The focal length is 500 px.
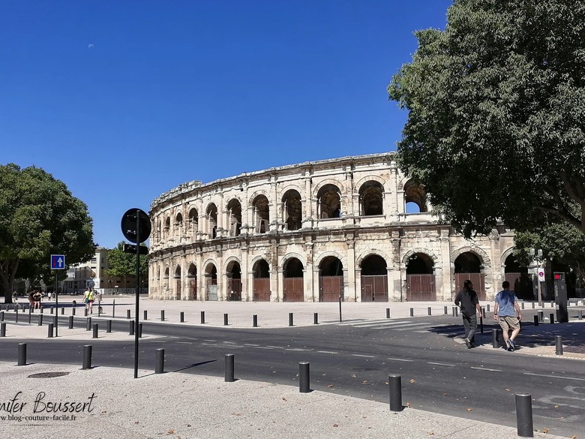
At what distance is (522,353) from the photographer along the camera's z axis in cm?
1242

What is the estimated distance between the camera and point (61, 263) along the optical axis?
17752mm

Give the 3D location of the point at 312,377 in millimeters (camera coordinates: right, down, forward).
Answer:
(362, 2893, 9131)

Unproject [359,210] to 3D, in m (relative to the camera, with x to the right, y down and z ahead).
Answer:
(5.87, -0.78, 43.78)

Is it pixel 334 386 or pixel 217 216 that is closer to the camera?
pixel 334 386

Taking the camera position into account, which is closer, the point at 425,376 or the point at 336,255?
the point at 425,376

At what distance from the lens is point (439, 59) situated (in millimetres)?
13060

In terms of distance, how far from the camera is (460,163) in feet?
40.4

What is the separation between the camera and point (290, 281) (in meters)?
45.9

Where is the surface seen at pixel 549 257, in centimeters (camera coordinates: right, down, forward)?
(1964, 287, 3849)

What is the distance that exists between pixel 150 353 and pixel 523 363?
8686mm

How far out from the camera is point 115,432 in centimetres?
562

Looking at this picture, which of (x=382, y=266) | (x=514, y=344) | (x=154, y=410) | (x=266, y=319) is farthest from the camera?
(x=382, y=266)

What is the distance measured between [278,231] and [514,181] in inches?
1346

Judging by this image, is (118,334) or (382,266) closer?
(118,334)

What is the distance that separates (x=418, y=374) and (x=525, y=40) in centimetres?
804

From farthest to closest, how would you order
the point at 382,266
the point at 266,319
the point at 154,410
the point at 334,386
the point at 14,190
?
1. the point at 382,266
2. the point at 14,190
3. the point at 266,319
4. the point at 334,386
5. the point at 154,410

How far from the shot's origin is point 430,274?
41.8 metres

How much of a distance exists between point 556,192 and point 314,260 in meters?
31.5

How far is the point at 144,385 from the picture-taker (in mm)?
8136

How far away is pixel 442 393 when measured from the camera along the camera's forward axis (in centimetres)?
780

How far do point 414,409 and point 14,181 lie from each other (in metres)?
41.4

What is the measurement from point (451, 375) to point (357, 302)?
33.0 m
